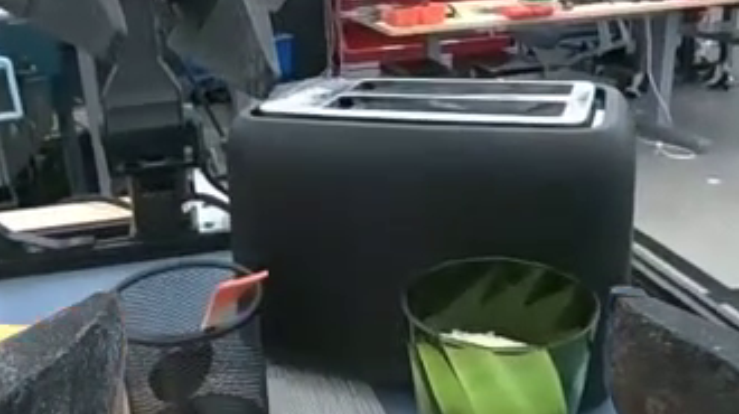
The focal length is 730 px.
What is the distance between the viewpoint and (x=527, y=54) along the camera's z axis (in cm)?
351.8

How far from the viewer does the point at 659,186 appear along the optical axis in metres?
3.027

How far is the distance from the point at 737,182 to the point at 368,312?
295.9 centimetres

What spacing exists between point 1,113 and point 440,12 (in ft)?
5.864

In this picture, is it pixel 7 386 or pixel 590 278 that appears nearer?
pixel 7 386

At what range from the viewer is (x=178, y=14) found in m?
0.290

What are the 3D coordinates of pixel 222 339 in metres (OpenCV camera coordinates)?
(-0.076, 0.068, 0.365)

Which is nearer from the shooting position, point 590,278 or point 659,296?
point 590,278

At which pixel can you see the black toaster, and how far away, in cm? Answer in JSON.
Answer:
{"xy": [433, 224], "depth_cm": 39.6}

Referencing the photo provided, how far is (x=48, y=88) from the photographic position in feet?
8.258

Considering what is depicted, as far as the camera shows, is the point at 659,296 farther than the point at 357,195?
Yes

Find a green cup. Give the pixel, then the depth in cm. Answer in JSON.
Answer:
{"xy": [493, 379], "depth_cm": 32.2}

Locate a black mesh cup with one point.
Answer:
[186,356]

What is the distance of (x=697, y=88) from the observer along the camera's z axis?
4.314 metres

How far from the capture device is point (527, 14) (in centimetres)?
296.9

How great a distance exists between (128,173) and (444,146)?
35.8 cm

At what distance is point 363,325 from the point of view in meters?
0.446

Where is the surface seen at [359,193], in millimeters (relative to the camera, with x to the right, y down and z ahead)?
(-7, -8, 407)

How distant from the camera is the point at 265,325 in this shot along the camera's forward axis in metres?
0.473

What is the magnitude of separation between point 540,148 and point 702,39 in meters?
3.821
